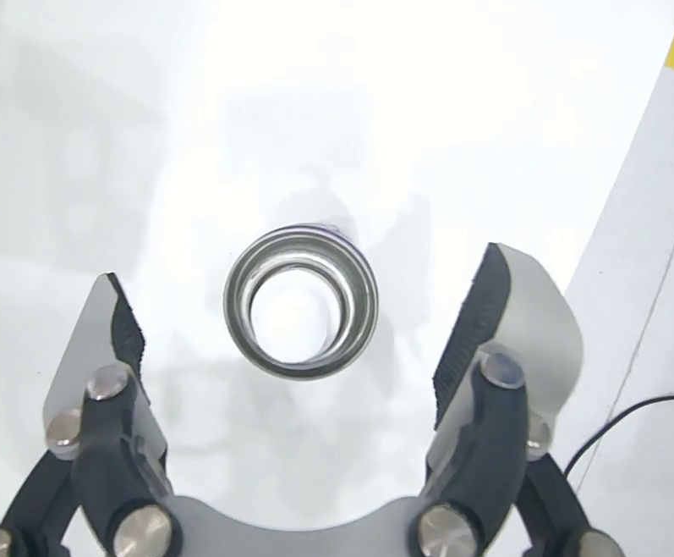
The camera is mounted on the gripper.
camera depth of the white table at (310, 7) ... 18.0 centimetres
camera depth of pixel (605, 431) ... 83.4 centimetres
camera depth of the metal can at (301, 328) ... 21.0 centimetres
